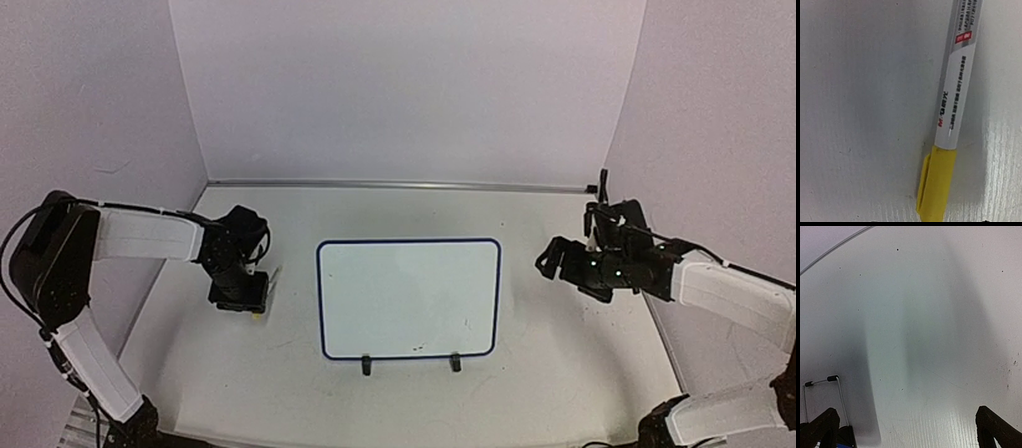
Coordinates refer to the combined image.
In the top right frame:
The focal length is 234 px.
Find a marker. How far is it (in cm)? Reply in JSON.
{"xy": [955, 83], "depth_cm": 9.7}
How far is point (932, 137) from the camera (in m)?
0.111
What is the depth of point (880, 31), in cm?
10.4
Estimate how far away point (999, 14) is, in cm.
10.2
